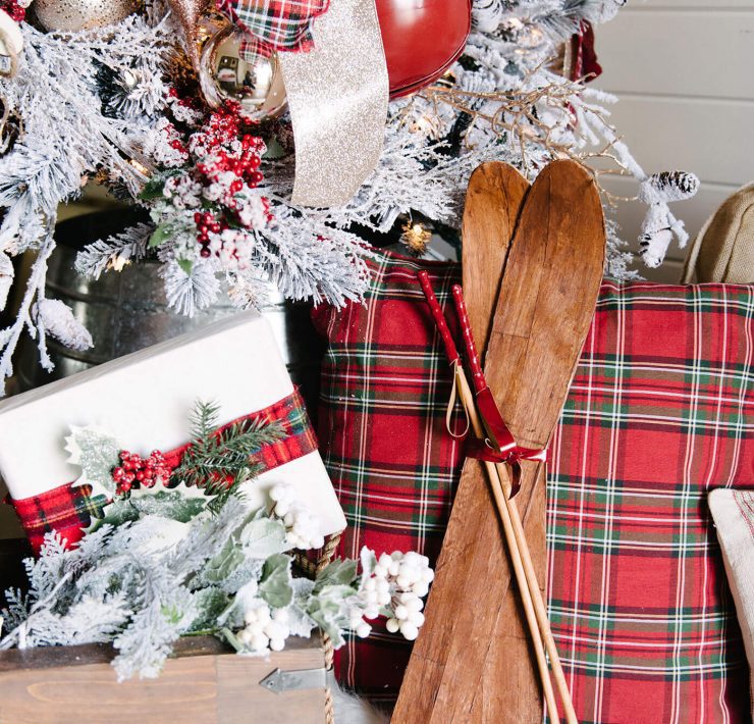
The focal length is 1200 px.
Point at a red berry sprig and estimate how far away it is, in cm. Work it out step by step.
Pixel: (140, 471)
Edges: (112, 477), (168, 465)
Apparent size = √((168 − 112)² + (477 − 465)²) = 57 px
Actual size ≈ 5.6 cm
Depth = focal length × actual size ÷ apparent size = 1200 × 5.6 ÷ 57 = 117.9 cm
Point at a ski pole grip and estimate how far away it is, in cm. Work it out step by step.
Pixel: (469, 339)
Edges: (455, 285), (480, 390)
Apparent size = √((480 − 455)² + (390 − 285)²) = 108 px
Actual size ≈ 11.5 cm
Depth = focal length × actual size ÷ apparent size = 1200 × 11.5 ÷ 108 = 127.8 cm
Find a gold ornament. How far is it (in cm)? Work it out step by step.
Pixel: (240, 76)
Edges: (204, 46), (281, 111)
Apparent size = √((281 − 204)² + (111 − 46)²) = 101 px
Actual size ≈ 9.9 cm
Depth = focal length × actual size ÷ apparent size = 1200 × 9.9 ÷ 101 = 117.6 cm
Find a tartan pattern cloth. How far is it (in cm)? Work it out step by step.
Pixel: (387, 437)
Edges: (378, 697), (393, 257)
Apparent size = √((393 − 378)² + (697 − 257)²) = 440 px
Actual size ≈ 48.3 cm
Depth = focal length × actual size ÷ apparent size = 1200 × 48.3 ÷ 440 = 131.7 cm
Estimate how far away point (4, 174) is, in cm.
121.4
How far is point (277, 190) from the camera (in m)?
1.303
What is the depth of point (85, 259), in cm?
129.1
